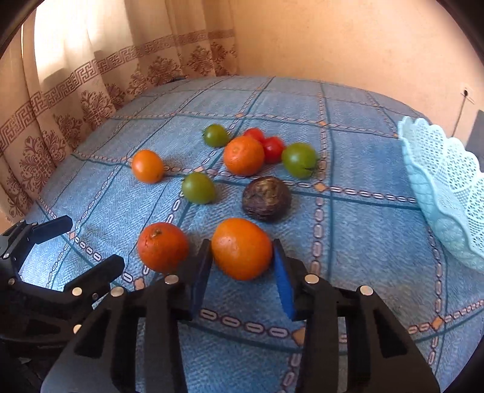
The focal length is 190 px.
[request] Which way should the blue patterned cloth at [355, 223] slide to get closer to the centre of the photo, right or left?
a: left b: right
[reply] a
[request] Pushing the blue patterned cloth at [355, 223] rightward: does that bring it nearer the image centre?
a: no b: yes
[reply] a
